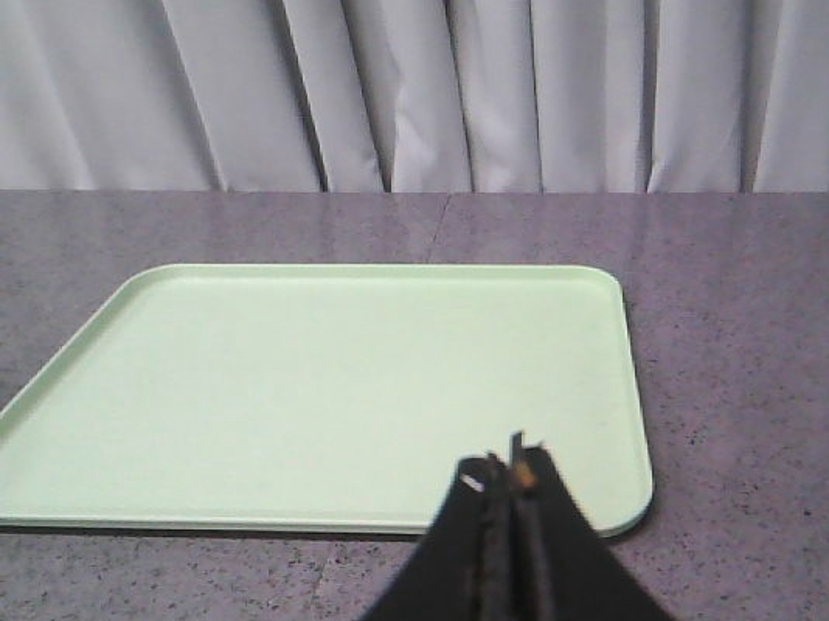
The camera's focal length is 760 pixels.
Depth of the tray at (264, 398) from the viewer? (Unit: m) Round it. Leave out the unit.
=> 0.47
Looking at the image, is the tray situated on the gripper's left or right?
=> left
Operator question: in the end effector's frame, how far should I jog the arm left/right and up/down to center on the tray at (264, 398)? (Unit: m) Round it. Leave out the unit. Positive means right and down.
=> (-0.15, 0.15)
